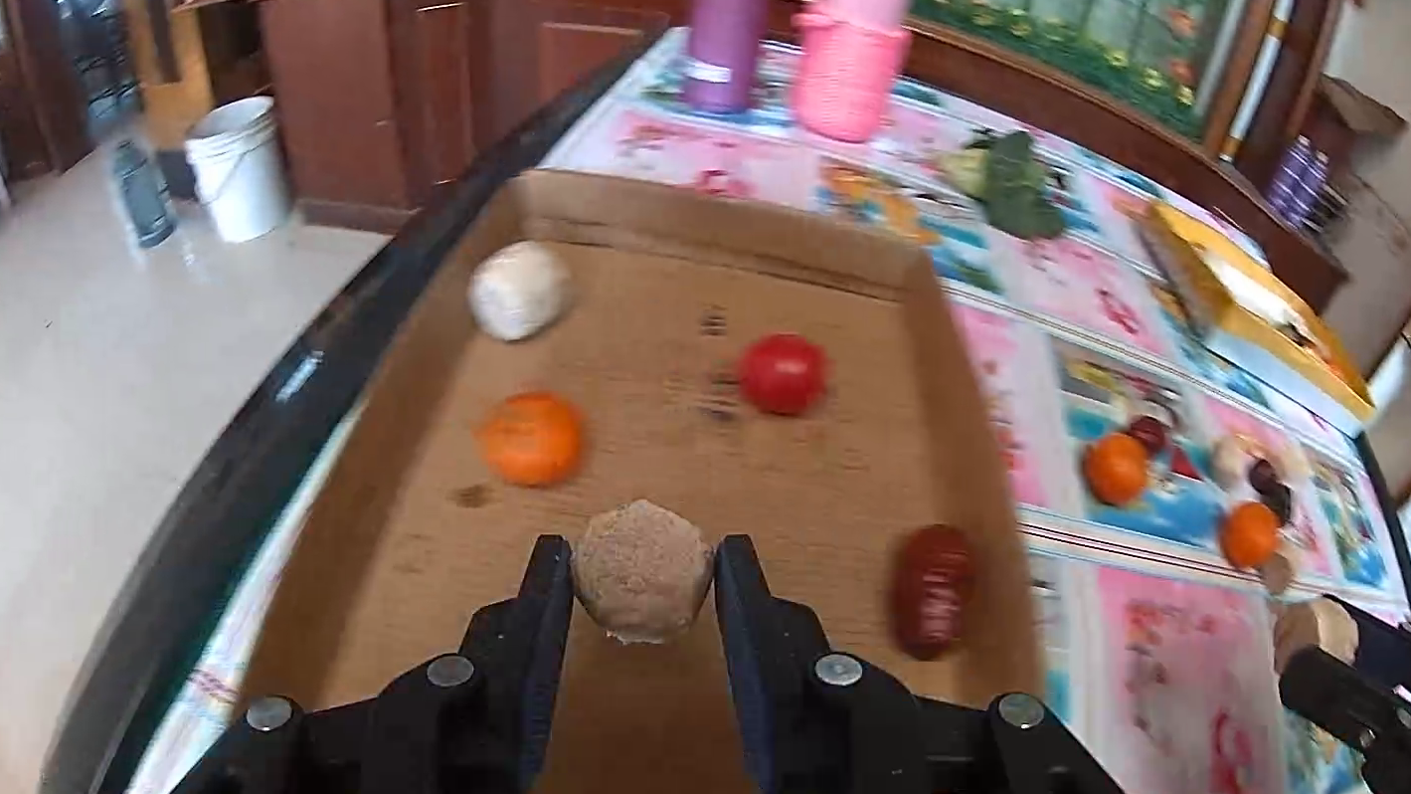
Question: A person faces the camera. To push the red tomato located at column 783, row 366 toward the orange located at column 528, row 438, which way should they slide it, their left or right?
Answer: Right

Question: Rotate this picture by 180°. Which side is the red tomato located at column 783, row 366 on relative to the orange located at column 528, row 438, left or right?
Answer: Left

